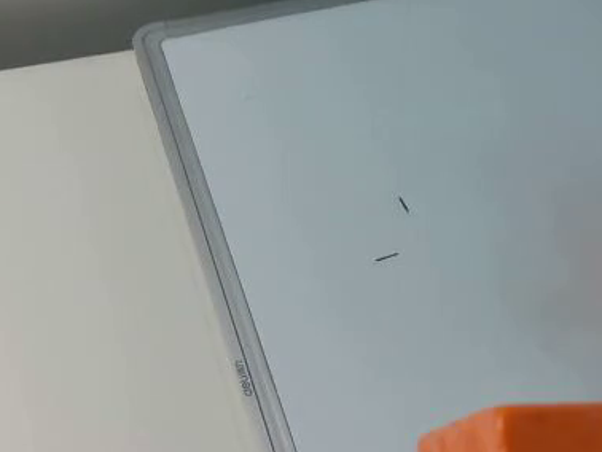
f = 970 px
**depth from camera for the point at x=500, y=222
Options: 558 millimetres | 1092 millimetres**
558 millimetres

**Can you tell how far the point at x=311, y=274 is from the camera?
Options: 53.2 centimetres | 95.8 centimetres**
53.2 centimetres

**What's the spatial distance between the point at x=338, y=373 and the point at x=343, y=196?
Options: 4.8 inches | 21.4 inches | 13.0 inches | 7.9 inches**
4.8 inches

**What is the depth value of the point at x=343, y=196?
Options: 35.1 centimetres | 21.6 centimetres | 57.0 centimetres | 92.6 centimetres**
57.0 centimetres

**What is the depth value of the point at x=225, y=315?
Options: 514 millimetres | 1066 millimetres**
514 millimetres

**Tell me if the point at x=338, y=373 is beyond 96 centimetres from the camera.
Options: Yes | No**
No

